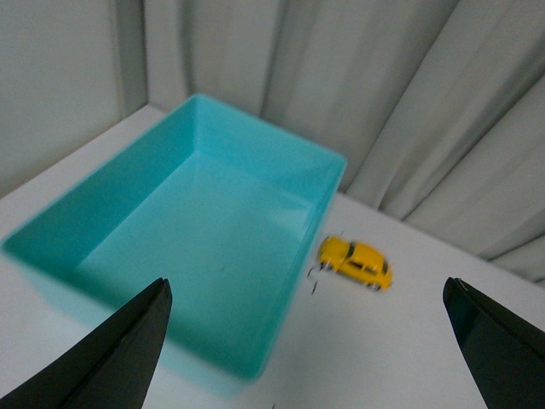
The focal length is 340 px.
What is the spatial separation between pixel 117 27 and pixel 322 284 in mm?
447

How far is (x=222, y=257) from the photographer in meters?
0.433

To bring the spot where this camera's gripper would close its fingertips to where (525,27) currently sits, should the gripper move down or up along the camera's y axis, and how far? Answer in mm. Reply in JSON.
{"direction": "up", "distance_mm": 199}

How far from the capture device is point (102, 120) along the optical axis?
531 mm

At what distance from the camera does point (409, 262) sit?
0.508m

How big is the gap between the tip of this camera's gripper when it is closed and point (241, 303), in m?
0.314

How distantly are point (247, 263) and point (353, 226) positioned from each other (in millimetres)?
190

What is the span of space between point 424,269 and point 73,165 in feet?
1.755

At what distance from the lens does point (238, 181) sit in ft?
1.750

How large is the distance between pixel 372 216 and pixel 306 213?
0.384ft

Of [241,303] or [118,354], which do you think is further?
[241,303]

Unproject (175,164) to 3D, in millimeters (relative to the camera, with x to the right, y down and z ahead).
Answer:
(-145, -68, 510)

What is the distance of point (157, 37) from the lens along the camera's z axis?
492 millimetres

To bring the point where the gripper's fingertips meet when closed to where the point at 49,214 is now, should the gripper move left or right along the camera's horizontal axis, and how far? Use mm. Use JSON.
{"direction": "left", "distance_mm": 212}

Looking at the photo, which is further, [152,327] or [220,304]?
[220,304]

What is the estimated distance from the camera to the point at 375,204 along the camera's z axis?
557 mm

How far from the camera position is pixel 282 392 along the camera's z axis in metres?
0.351

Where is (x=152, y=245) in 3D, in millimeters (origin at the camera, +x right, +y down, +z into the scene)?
(-149, 45, 422)

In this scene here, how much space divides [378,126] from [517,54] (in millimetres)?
167

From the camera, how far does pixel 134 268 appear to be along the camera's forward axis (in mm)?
398

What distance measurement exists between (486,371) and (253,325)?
0.323 metres

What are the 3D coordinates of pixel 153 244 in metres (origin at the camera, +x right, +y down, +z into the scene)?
(-0.148, 0.043, 0.424)

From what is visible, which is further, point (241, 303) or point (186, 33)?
point (186, 33)

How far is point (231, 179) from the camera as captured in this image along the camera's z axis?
0.534m

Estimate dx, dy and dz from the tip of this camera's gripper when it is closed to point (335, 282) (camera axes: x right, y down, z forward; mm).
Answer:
(75, 76, 352)

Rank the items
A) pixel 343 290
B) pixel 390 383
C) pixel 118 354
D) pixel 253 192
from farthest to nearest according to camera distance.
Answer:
pixel 253 192 > pixel 343 290 > pixel 390 383 > pixel 118 354

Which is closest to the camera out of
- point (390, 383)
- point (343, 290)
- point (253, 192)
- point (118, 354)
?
point (118, 354)
